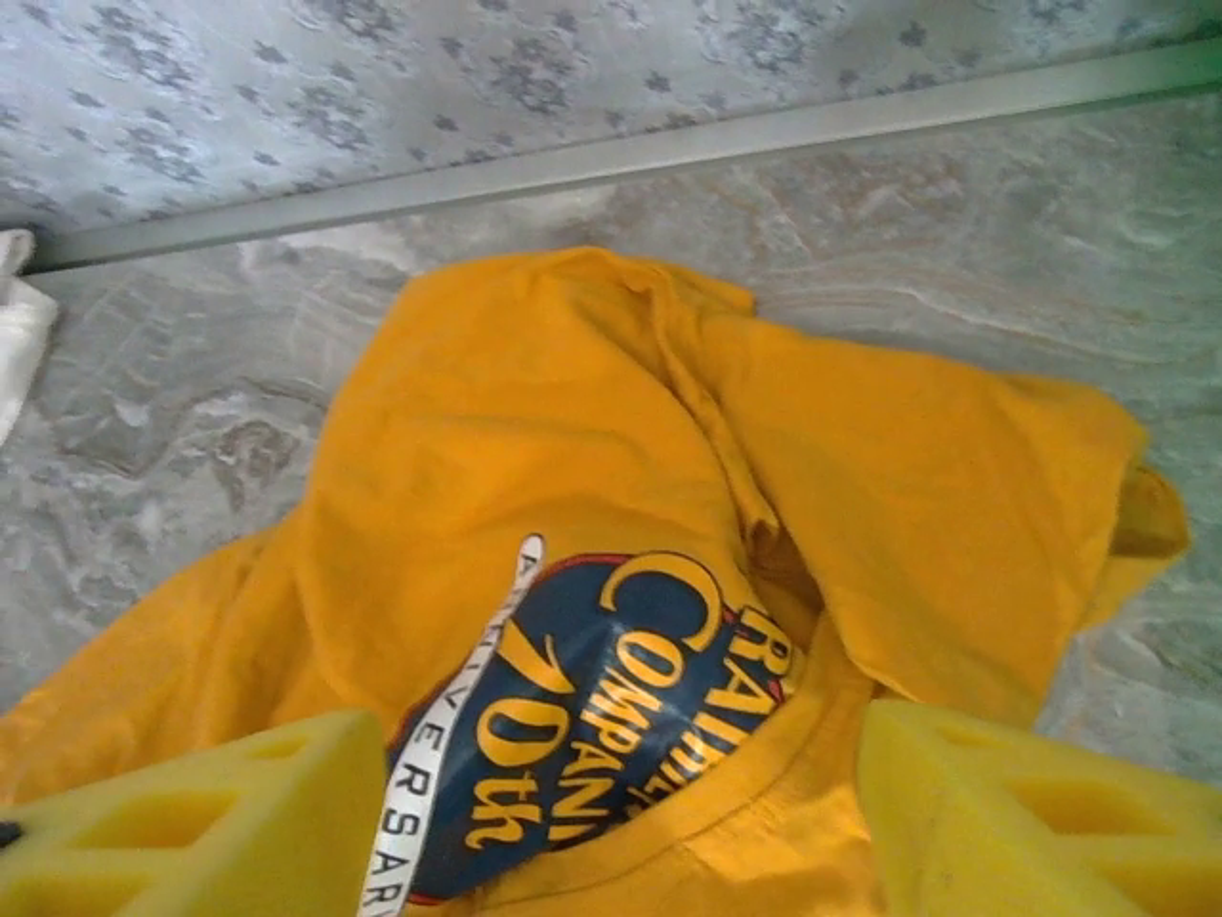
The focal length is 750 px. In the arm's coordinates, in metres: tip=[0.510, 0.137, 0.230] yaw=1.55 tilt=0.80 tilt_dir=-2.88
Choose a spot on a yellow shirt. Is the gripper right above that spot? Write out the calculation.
Yellow shirt: pixel (791, 524)
Going straight down, the gripper lands at: (762, 717)
Offset right in the picture ≈ 0.014 m
Offset up in the picture ≈ 0.067 m
Picture right, in the arm's axes = (cos(yaw), sin(yaw)) = (cos(1.55), sin(1.55)) = (0.021, 1.000)
Picture up, in the arm's axes = (-sin(yaw), cos(yaw)) = (-1.000, 0.021)
Move = offset right × picture right + offset up × picture up = 0.014 × (0.021, 1.000) + 0.067 × (-1.000, 0.021) = (-0.067, 0.015) m
Goal = tip + move = (0.510, 0.137) + (-0.067, 0.015) = (0.443, 0.152) m
Distance to move = √((-0.067)² + 0.015²) = 0.069 m
Lined up (within 0.02 m)? 0.069 ≥ 0.02, so no
